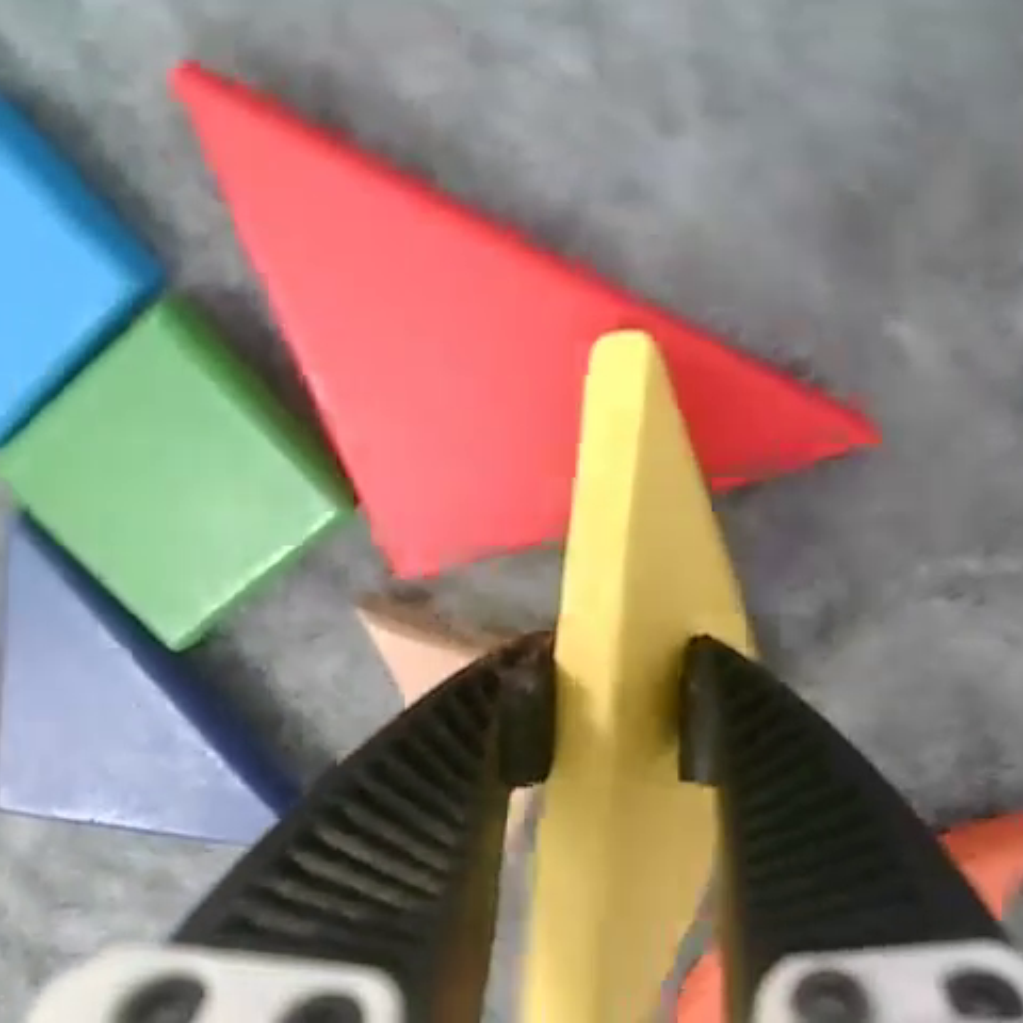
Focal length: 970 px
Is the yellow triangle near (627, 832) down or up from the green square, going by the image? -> down
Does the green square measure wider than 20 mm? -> Yes.
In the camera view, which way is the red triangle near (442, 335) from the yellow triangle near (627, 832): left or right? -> left
